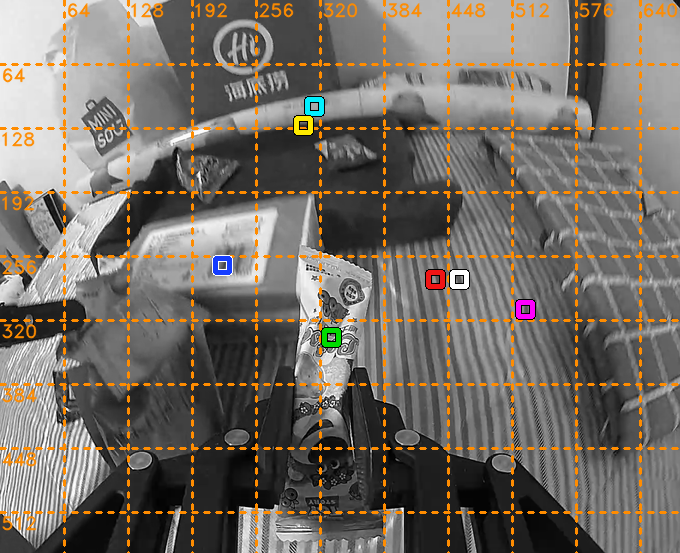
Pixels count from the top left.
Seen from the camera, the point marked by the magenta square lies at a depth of 7.9 inches.
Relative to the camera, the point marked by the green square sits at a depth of 4.5 inches.
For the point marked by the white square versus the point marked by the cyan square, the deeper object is the point marked by the cyan square.
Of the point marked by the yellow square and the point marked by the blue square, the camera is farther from the point marked by the yellow square.
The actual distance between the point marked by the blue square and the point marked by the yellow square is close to 10.8 inches.
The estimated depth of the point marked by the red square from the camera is 9.1 inches.
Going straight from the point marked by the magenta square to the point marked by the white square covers 2.2 inches.
